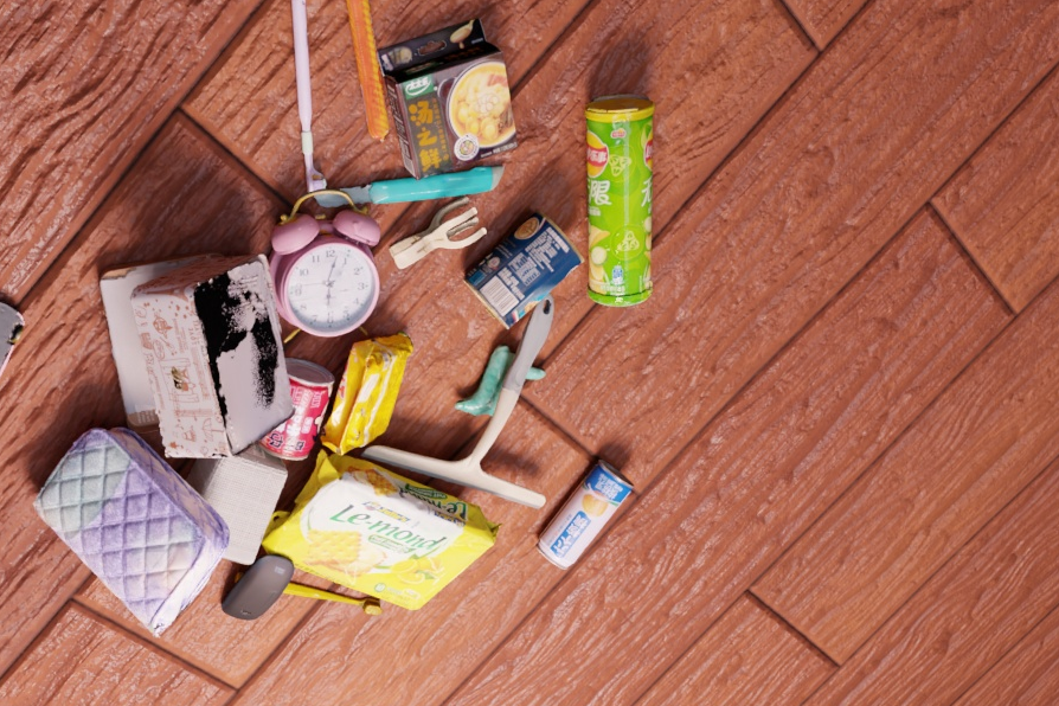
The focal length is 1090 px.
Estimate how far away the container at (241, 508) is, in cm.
117.5
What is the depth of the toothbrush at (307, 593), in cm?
129.8
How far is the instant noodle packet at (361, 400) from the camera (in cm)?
116.8
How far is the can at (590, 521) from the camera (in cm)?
133.3
